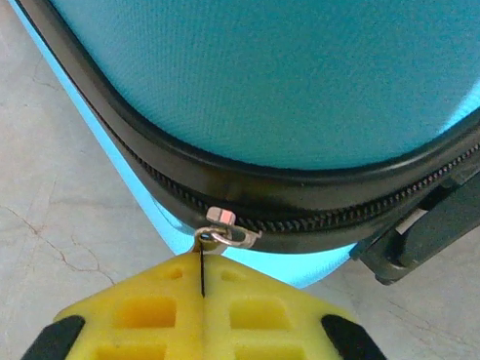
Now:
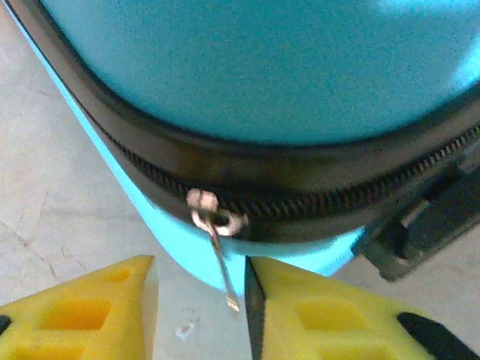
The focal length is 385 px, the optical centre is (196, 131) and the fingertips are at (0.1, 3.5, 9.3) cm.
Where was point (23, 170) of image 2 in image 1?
[30, 160]
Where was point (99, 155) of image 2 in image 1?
[103, 150]
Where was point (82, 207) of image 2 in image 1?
[90, 196]
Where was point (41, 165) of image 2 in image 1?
[47, 155]
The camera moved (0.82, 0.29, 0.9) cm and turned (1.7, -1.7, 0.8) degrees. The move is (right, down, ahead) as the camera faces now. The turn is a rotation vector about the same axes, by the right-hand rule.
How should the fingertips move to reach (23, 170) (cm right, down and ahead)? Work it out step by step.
In image 1: (30, 160)
Lens distortion: small
Corrected for the turn = (30, 160) rotated by (-1.7, 1.7, -0.8) degrees = (43, 173)
Parallax in x = 43 - 23 = 20 px
Pixels from centre = 43 - 196 = -153 px
Depth = (focal length * move right - pixels from centre * move ahead) / parallax = (385 * 0.82 - (-153) * 0.9) / 20 = (315.7 - (-137.7)) / 20 = 453.4 / 20 = 22.7 cm
Right of the camera = (x - centre x) * depth / focal length = (23 - 196) * 22.7 / 385 = -10.2 cm
Down from the camera = (y - centre y) * depth / focal length = (170 - 131) * 22.7 / 385 = 2.3 cm
From the fingertips = (right, down, depth) - fingertips = (-10.2, 2.3, 22.7) - (0.1, 3.5, 9.3) = (-10.3, -1.2, 13.4) cm
Would the fingertips close on that exact spot? no
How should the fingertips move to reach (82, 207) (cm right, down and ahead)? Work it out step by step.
In image 1: (90, 196)
Lens distortion: small
Corrected for the turn = (90, 196) rotated by (-1.7, 1.7, -0.8) degrees = (103, 209)
Parallax in x = 103 - 82 = 21 px
Pixels from centre = 103 - 196 = -93 px
Depth = (focal length * move right - pixels from centre * move ahead) / parallax = (385 * 0.82 - (-93) * 0.9) / 21 = (315.7 - (-83.7)) / 21 = 399.4 / 21 = 19.0 cm
Right of the camera = (x - centre x) * depth / focal length = (82 - 196) * 19.0 / 385 = -5.6 cm
Down from the camera = (y - centre y) * depth / focal length = (207 - 131) * 19.0 / 385 = 3.8 cm
From the fingertips = (right, down, depth) - fingertips = (-5.6, 3.8, 19.0) - (0.1, 3.5, 9.3) = (-5.7, 0.3, 9.7) cm
Would the fingertips close on that exact spot? no
